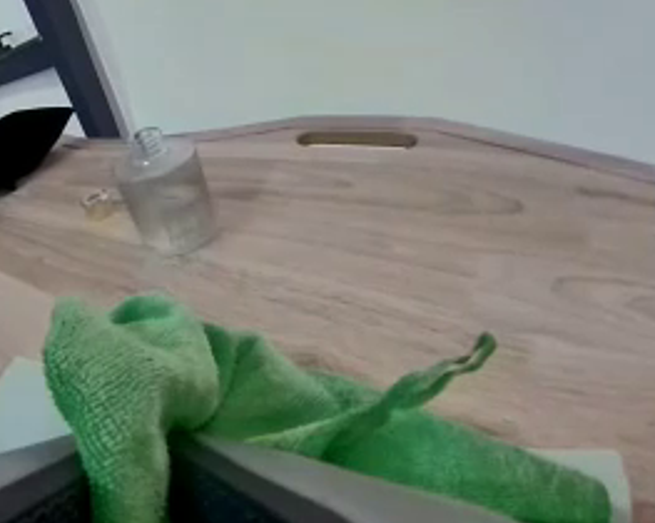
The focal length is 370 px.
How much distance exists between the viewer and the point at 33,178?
16.84 inches

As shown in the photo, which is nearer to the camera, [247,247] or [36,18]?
[247,247]

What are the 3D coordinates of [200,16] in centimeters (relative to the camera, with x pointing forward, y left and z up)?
(71.5, 23.6, 54.6)

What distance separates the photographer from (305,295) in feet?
0.788

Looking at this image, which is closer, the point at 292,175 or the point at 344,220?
the point at 344,220

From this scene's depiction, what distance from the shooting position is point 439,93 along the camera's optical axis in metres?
0.705

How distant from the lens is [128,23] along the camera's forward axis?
2.493ft

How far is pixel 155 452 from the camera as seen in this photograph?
0.075 metres

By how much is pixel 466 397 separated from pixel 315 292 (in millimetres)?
103

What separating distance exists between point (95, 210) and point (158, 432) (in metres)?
0.318

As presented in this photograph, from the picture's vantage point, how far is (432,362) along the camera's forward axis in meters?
0.203

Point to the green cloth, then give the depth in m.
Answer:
(160,444), 0.078 m

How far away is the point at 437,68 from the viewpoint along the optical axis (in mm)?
675

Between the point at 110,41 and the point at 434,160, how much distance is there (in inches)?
37.03

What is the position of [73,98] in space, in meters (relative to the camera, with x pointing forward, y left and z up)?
(0.865, 0.698, 0.495)

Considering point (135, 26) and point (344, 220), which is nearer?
point (344, 220)

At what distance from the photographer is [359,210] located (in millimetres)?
301

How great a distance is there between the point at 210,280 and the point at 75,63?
0.976 m
